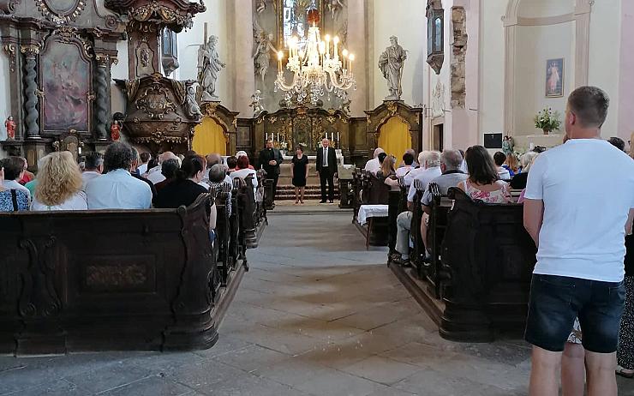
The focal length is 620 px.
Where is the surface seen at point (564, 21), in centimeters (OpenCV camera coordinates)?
(583, -415, 1470)

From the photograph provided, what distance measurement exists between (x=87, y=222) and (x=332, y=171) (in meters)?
12.2

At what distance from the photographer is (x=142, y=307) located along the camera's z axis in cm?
470

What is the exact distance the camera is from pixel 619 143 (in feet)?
18.6

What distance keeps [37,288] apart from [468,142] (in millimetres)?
12875

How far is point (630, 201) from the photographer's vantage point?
8.83 feet

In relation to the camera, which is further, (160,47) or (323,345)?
(160,47)

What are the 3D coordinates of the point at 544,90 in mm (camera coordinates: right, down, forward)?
(5548, -2623, 15211)

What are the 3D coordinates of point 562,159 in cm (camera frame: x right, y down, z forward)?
(104, -16, 263)

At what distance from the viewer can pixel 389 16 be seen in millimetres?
22672

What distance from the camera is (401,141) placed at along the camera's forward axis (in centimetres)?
2127

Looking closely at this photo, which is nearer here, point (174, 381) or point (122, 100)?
point (174, 381)

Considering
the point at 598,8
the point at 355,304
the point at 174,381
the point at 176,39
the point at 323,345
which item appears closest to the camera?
the point at 174,381

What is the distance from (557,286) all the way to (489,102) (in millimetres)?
13250

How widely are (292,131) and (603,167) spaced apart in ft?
65.2

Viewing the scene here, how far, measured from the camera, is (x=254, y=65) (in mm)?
23859

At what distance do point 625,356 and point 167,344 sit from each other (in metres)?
3.16

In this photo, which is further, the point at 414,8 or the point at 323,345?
the point at 414,8

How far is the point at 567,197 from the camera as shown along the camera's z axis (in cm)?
261

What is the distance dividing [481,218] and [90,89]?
1002 cm

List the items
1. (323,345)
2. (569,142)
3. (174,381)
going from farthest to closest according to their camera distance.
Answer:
1. (323,345)
2. (174,381)
3. (569,142)

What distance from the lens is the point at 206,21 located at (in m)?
21.8

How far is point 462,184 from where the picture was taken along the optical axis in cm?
539
